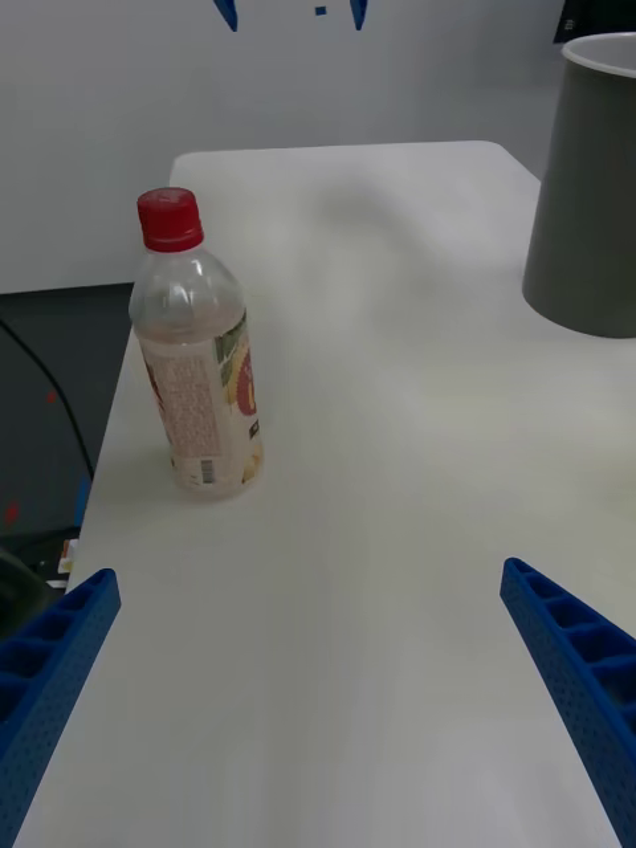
Operator: will need to grip the bottle @ (191, 325), how wide is it
Use millimetres. Reply in plain English.
Robot: 63 millimetres wide.
Operator: please estimate depth for the bottle @ (191, 325)
Use millimetres. Reply in plain English.
Robot: Close to 286 millimetres.
